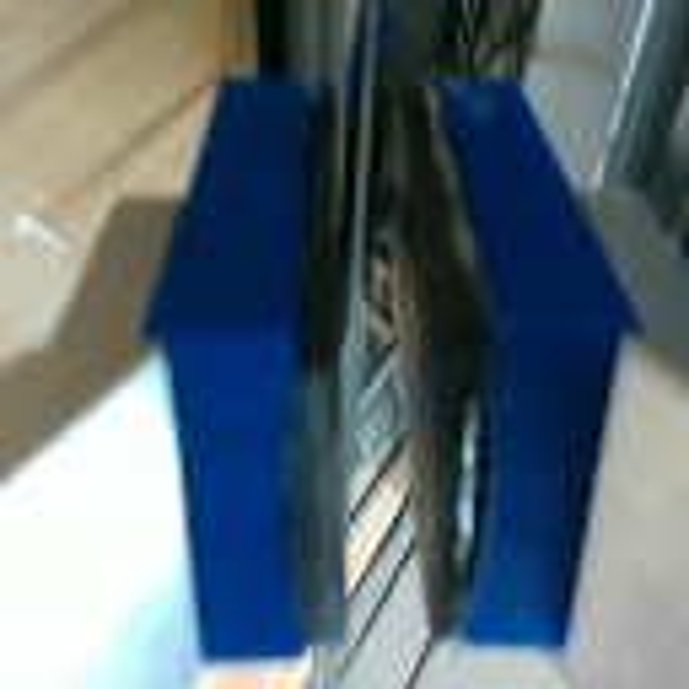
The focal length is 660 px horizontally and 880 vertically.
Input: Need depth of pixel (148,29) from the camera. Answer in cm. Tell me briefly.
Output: From the lens, pixel (148,29) is about 17.5 centimetres away.
